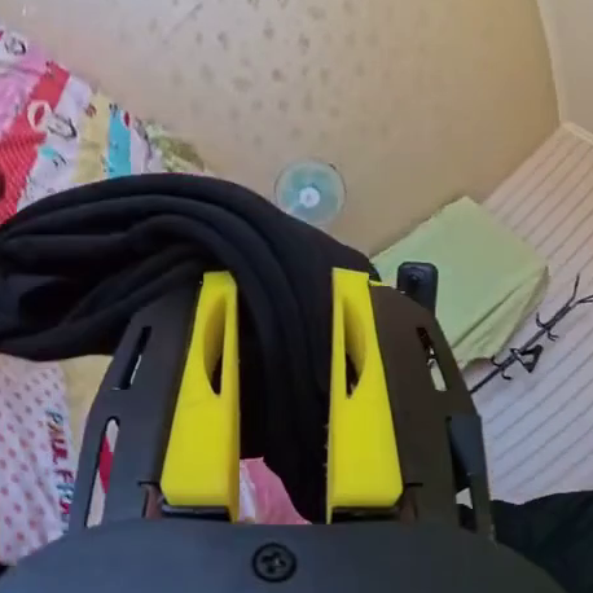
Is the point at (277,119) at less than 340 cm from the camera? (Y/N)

Y.

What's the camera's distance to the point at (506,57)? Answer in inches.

About 71.3 in.

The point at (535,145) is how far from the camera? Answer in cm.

About 243.3 cm.

